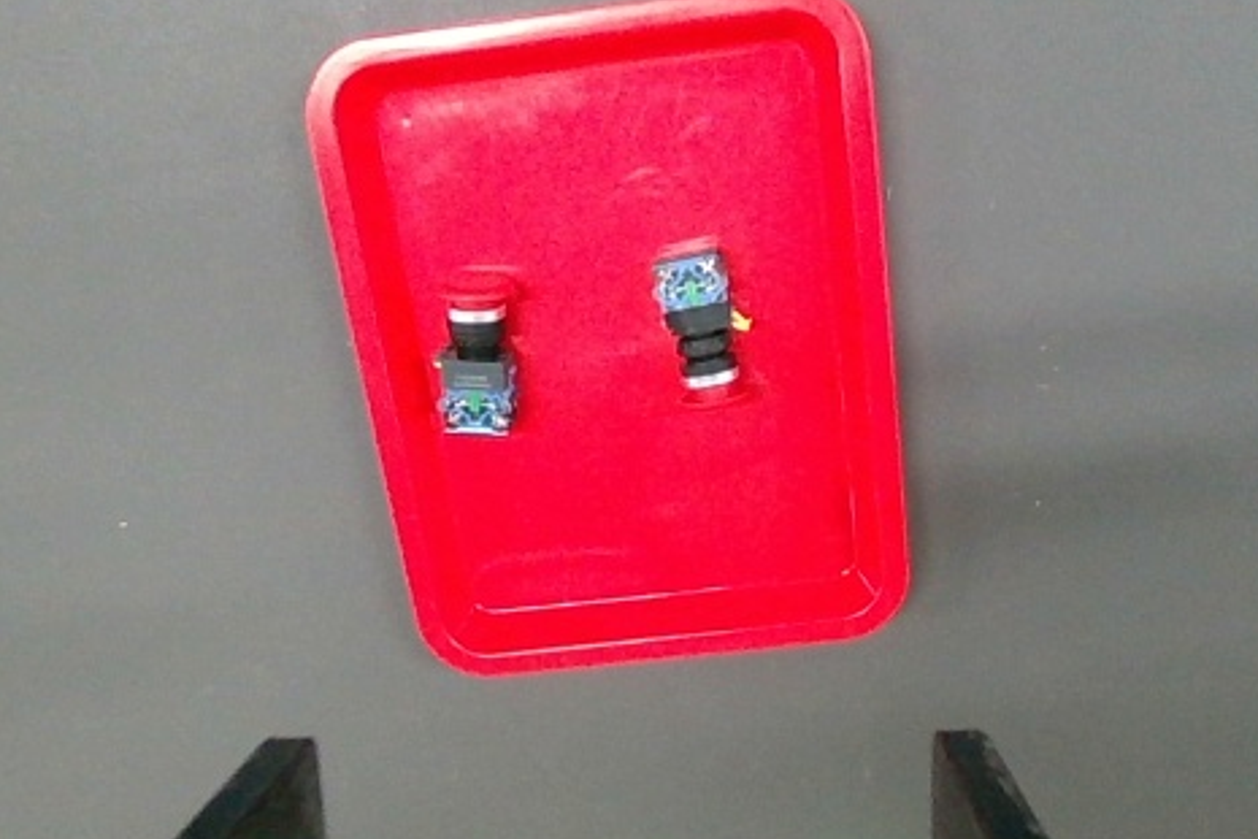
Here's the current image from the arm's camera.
the red tray depth (from camera):
57.6 cm
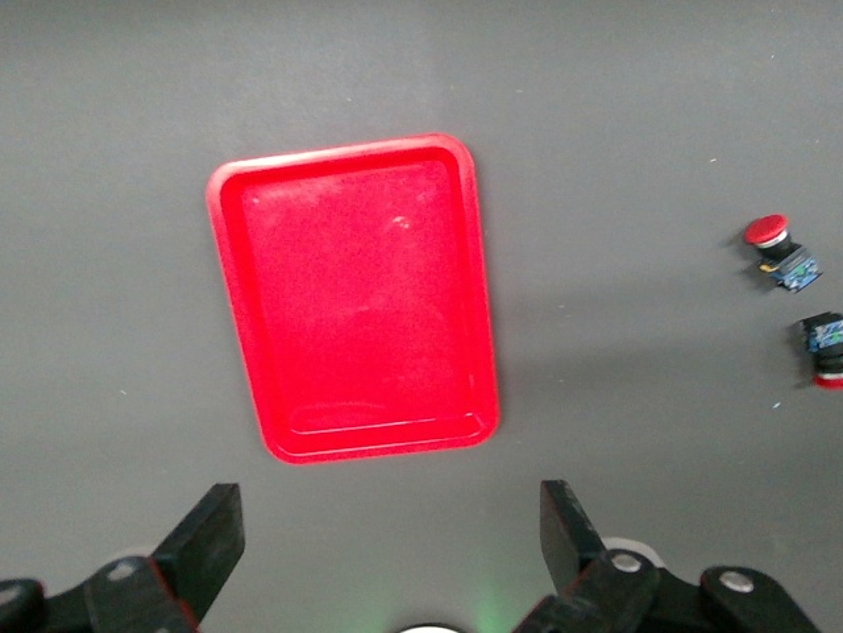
the red tray depth (from camera):
53.9 cm
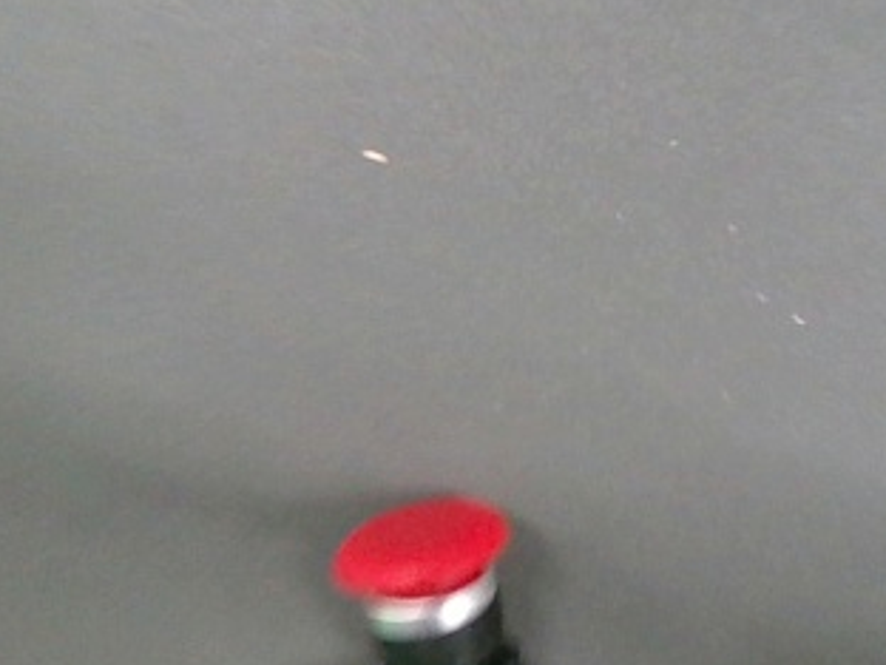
the red-capped button depth (from camera):
23.7 cm
